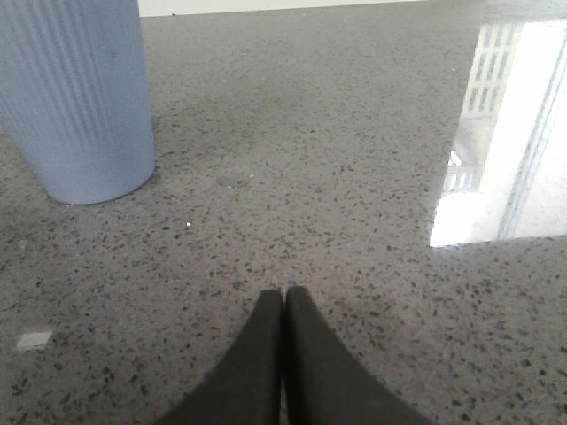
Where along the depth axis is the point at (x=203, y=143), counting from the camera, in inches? approx. 10.3 inches
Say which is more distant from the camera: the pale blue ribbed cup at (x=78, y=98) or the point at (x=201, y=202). the point at (x=201, y=202)
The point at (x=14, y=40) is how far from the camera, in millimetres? approx. 155 millimetres
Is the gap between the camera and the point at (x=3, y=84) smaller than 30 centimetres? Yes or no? yes
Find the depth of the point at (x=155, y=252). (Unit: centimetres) approx. 18.6 centimetres
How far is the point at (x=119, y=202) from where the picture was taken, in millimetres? approx. 215 millimetres
